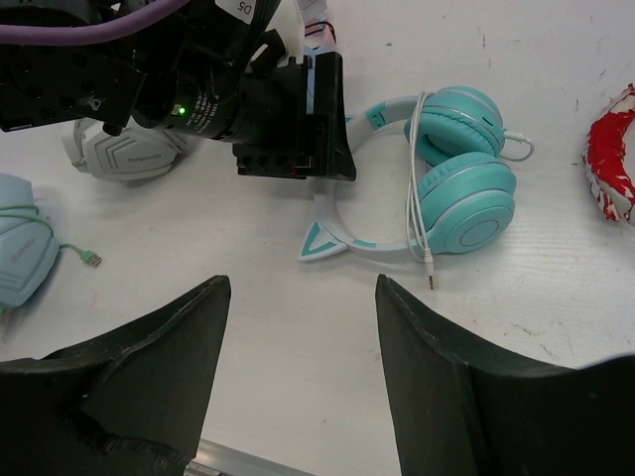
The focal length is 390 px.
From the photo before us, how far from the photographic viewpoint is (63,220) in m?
0.54

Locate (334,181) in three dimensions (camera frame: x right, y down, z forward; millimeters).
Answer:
(18, -66, 412)

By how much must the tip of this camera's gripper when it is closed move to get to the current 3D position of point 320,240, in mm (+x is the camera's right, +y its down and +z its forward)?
(9, -20, 218)

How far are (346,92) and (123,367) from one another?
0.46 m

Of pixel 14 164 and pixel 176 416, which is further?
pixel 14 164

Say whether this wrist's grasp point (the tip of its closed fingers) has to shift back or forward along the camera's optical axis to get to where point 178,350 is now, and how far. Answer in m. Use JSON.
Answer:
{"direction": "back", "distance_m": 0.052}

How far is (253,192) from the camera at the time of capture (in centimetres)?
45.3

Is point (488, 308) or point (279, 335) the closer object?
point (488, 308)

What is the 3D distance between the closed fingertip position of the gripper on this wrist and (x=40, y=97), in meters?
0.16

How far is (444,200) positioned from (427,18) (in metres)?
0.32

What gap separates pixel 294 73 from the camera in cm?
29.8

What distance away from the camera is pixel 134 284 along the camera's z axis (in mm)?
452

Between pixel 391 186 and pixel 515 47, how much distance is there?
0.699ft

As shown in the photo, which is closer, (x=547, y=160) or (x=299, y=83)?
(x=299, y=83)

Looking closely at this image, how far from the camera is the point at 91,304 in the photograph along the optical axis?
46.0cm

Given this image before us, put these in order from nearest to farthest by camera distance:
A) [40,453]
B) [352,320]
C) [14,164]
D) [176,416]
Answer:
1. [40,453]
2. [176,416]
3. [352,320]
4. [14,164]

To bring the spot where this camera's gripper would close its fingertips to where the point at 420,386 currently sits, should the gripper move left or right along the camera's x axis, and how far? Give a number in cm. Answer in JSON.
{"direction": "right", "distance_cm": 3.0}

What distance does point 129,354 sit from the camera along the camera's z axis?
76 millimetres

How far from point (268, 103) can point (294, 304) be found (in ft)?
0.61

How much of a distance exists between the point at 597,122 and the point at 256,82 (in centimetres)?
28.9

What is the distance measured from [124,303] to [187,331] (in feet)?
1.28

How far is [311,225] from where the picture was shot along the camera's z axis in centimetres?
38.0

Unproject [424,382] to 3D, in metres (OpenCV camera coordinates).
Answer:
(0.024, 0.031, 0.086)

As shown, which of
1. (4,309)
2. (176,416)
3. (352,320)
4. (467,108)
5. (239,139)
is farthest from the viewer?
(4,309)

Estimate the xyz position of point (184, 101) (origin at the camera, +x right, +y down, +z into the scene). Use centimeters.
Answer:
(-8.0, -8.5, 23.1)

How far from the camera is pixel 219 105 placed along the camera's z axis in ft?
0.82

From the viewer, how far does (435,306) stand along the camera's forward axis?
0.33m
